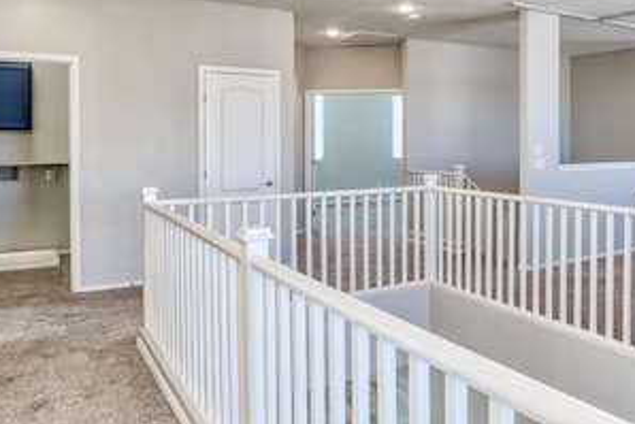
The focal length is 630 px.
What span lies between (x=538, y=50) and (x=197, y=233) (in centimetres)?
440

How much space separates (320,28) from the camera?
7432 mm

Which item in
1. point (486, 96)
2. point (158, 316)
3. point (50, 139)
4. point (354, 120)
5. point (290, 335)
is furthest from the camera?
point (354, 120)

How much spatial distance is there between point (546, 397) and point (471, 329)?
374 centimetres

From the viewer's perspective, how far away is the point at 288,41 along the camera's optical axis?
645cm

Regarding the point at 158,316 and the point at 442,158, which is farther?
the point at 442,158

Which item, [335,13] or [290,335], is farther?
[335,13]

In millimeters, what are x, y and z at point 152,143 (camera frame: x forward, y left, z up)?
(5992, 1418, 639)

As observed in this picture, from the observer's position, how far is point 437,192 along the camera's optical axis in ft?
16.1

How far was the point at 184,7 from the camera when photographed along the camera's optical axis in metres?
5.98

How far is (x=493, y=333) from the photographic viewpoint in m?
4.40

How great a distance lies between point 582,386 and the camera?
3.68 m

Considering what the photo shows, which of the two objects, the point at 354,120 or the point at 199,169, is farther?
the point at 354,120

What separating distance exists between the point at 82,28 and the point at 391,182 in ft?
21.4

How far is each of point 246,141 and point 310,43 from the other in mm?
2895

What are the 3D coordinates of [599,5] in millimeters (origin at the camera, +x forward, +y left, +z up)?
(5562, -2739, 2012)

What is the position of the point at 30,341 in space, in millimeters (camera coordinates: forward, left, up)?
(4592, 1770, -800)

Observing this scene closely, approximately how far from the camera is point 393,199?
4.91 metres

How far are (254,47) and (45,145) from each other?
2458 millimetres

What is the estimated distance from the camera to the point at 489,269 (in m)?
4.50

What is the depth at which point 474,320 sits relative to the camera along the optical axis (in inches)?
181

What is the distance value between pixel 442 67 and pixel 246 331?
660 cm

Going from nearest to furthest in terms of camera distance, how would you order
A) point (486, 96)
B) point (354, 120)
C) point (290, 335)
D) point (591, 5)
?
1. point (290, 335)
2. point (591, 5)
3. point (486, 96)
4. point (354, 120)
